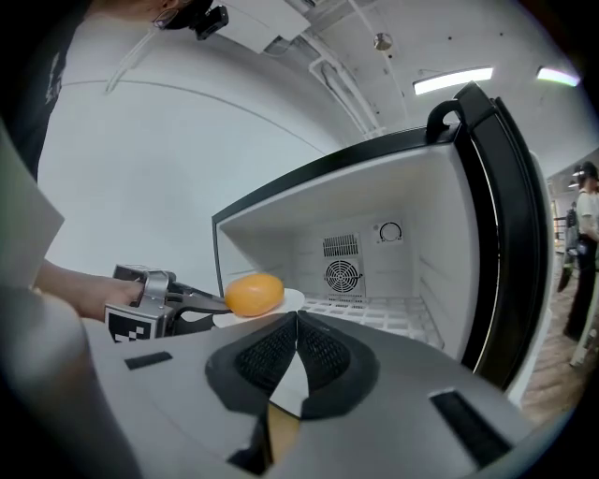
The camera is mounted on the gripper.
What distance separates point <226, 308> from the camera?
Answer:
around 19.2 cm
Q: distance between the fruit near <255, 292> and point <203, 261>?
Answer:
around 48.3 cm
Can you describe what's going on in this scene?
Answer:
A hand-held gripper is holding a round orange item, which looks like a fruit, near a white plate in front of an open mini fridge. The fridge has a white interior with a vent and a dial on its back wall. Another gripper is in the foreground, and a person stands in the background on the right.
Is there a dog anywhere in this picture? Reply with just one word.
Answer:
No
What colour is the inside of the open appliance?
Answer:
The inside of the appliance is white.
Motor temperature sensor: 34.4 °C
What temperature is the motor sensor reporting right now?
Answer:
The motor temperature sensor reads 34.4 °C.
